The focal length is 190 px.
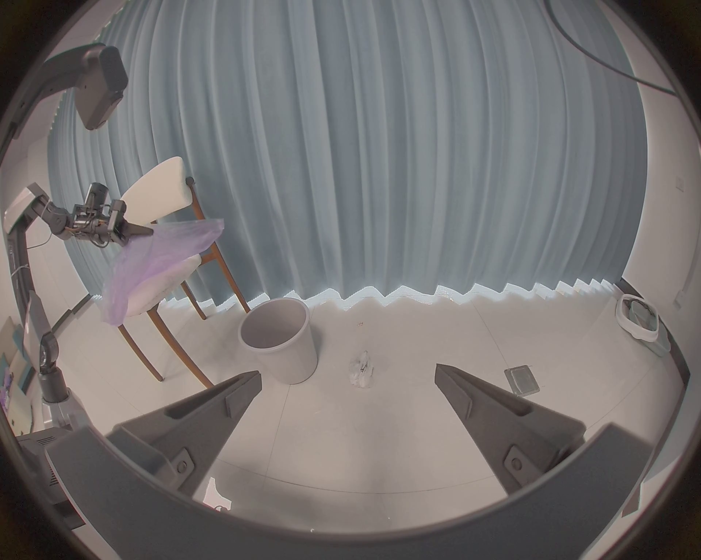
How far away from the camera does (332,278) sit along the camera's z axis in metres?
0.931

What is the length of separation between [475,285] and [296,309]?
37.55 inches

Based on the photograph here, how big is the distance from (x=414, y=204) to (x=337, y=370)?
0.671m

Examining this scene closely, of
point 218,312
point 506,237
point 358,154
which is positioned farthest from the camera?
point 218,312

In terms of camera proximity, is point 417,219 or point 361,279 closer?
point 417,219

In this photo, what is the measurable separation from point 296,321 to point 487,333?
2.594 ft

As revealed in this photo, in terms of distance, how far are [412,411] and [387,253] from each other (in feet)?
1.964

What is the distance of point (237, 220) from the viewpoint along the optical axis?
29.08 inches

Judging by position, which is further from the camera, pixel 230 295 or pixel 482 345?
pixel 230 295

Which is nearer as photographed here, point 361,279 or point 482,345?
point 482,345

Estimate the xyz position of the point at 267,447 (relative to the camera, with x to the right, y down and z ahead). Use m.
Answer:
(-0.228, 0.465, 0.393)

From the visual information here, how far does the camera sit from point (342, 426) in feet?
1.501

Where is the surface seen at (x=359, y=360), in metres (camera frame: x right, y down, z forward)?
(0.037, 0.286, 0.647)

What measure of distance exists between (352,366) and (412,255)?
1.713ft

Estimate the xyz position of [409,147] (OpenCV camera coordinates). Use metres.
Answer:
(0.206, -0.459, 0.552)

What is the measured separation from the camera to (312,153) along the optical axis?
579 mm

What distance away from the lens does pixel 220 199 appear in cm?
72.6

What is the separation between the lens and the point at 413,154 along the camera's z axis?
565 mm

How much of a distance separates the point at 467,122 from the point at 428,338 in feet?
2.720

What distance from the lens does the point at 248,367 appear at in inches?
24.57

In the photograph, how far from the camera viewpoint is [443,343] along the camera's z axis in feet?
2.230

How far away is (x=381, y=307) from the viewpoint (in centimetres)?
87.1

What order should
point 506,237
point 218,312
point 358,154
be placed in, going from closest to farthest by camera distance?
point 358,154 < point 506,237 < point 218,312
